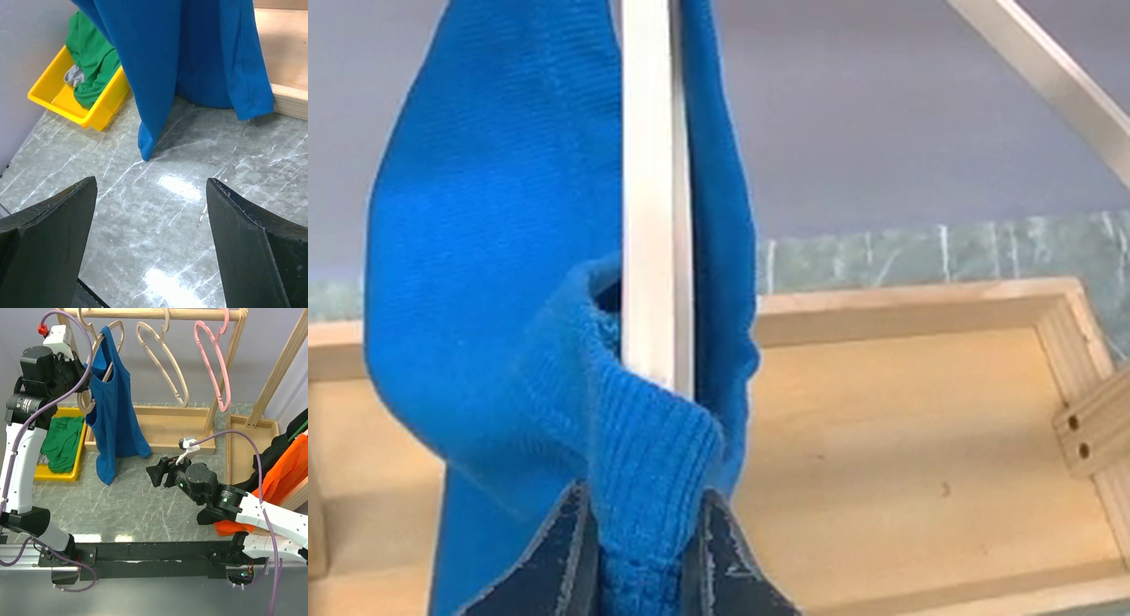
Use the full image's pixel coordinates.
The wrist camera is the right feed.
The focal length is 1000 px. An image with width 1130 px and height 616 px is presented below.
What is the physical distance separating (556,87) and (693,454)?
99mm

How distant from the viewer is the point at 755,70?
611 mm

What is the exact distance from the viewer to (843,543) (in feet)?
2.10

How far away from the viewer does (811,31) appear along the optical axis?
59.6cm

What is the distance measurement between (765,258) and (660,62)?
606 mm

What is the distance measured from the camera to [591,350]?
5.36 inches

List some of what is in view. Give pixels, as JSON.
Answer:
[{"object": "hanger", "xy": [644, 77]}]

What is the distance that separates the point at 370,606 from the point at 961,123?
0.50 metres

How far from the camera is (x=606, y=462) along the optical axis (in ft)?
0.40

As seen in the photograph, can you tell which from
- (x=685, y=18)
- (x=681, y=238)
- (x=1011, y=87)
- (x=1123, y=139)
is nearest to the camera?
(x=681, y=238)

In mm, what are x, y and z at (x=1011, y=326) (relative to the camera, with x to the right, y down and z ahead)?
(222, 15, 763)

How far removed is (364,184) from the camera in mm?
600

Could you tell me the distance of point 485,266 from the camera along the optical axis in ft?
0.67

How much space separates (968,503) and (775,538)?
145 mm

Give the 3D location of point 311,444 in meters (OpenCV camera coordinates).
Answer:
(-0.244, 0.082, 0.587)

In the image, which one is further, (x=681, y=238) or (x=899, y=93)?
(x=899, y=93)

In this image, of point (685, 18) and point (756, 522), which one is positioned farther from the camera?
point (756, 522)

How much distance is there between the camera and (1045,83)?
363 millimetres
